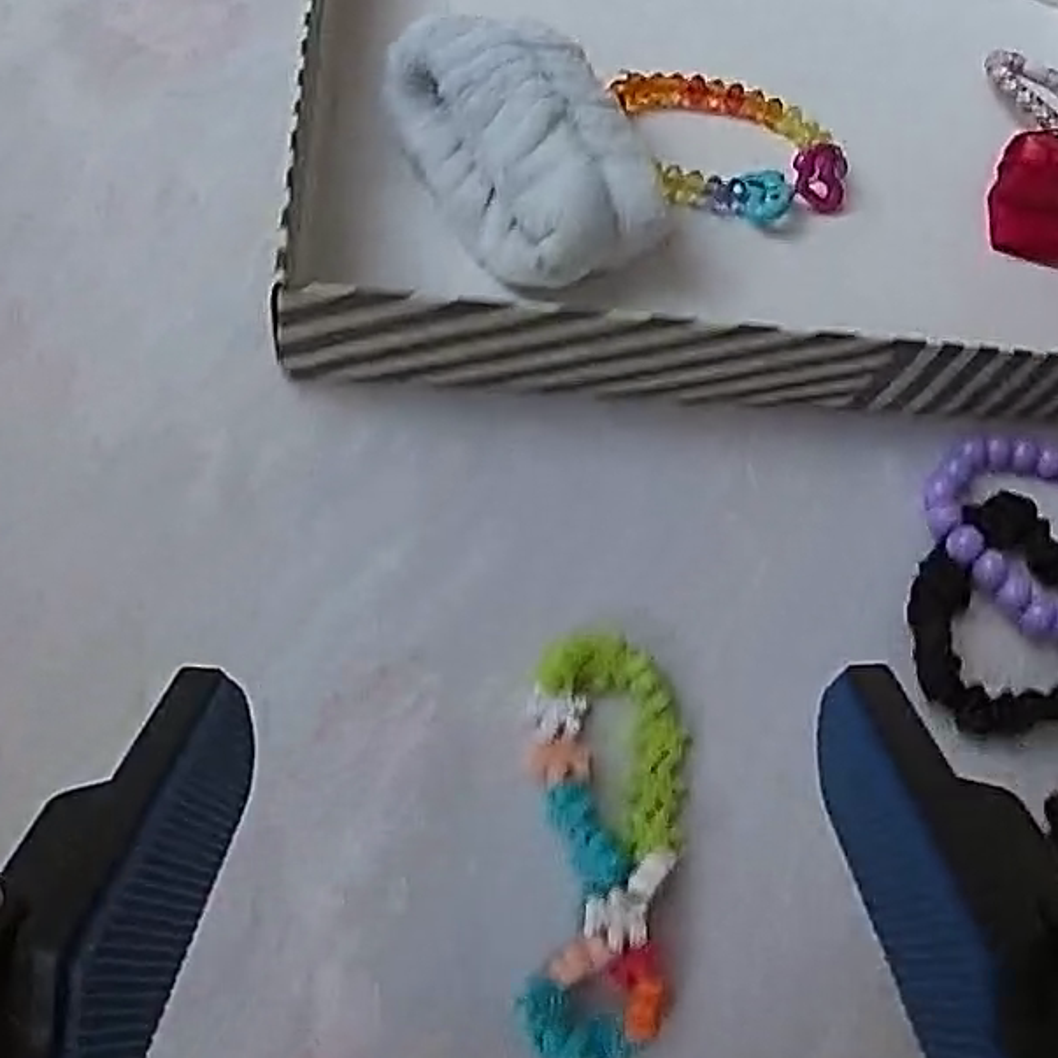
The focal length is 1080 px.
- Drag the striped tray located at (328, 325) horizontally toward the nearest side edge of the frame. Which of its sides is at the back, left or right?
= right
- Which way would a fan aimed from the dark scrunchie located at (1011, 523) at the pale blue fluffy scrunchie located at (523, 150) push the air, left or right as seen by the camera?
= left
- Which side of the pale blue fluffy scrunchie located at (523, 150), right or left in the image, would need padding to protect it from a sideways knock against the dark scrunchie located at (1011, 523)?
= right
